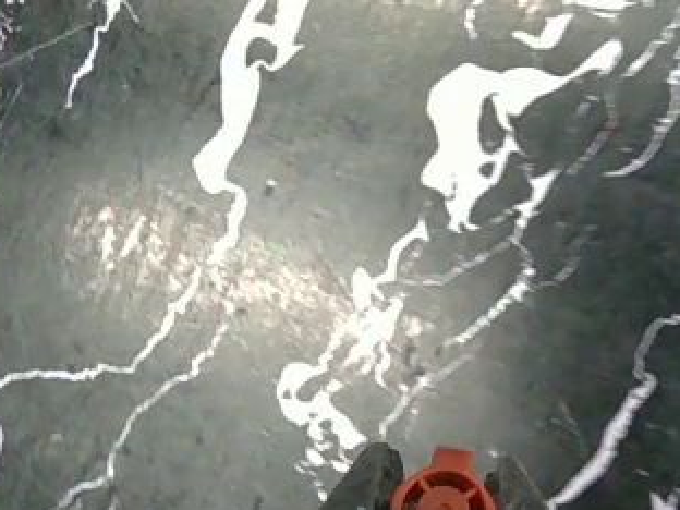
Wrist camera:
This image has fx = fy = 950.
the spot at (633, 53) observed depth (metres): 0.226
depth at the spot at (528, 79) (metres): 0.222
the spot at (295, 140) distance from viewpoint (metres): 0.214
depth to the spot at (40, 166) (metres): 0.203
